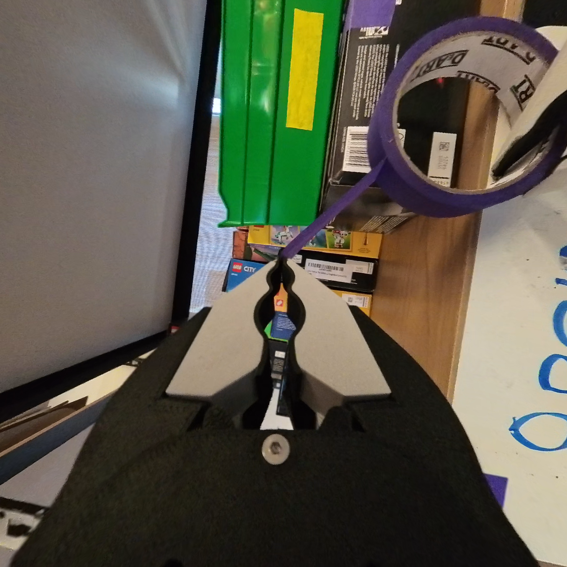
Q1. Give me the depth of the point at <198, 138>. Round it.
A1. 77cm

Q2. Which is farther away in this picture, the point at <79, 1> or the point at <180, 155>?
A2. the point at <180, 155>

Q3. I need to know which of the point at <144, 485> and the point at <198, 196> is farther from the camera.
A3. the point at <198, 196>

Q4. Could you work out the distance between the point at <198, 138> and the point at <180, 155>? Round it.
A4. 11cm

